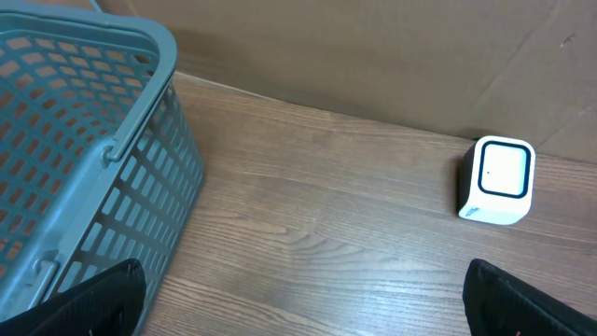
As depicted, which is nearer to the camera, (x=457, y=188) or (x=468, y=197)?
(x=468, y=197)

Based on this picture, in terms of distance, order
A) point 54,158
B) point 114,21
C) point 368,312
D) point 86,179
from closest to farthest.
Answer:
point 114,21, point 368,312, point 54,158, point 86,179

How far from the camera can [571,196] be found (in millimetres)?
531

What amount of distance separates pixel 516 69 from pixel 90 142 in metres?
0.71

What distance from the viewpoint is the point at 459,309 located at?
1.498ft

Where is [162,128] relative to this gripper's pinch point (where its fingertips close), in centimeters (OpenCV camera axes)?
(-16.0, -8.2, 25.8)

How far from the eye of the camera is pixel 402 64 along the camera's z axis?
1.592 ft

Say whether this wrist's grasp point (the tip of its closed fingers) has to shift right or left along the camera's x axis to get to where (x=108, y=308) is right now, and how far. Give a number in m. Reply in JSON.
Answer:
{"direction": "left", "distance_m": 0.049}

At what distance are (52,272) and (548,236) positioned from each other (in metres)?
0.67

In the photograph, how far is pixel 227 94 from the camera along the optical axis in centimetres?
65.5

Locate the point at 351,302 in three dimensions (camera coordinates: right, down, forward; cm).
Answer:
(7.9, 20.6, 46.4)

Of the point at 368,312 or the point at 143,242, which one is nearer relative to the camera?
the point at 143,242

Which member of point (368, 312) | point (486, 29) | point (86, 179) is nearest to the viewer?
point (486, 29)

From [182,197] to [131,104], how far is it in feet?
0.56

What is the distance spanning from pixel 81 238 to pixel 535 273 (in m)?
0.61

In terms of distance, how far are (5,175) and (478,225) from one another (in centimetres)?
72.8

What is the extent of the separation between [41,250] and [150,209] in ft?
0.89

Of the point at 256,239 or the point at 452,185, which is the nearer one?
the point at 256,239

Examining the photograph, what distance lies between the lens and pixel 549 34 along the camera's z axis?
37.5cm

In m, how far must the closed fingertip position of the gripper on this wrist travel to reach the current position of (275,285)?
0.41

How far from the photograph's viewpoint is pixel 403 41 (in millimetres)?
448

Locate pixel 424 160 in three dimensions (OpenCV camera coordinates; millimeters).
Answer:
(236, -17, 571)

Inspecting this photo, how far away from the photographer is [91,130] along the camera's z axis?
541 millimetres

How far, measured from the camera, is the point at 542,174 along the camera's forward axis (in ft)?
1.81

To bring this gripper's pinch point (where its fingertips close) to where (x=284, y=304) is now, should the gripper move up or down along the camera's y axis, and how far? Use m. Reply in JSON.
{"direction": "down", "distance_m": 0.175}

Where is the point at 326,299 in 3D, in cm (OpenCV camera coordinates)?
(4.2, 20.1, 46.8)

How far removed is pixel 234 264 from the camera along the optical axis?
495mm
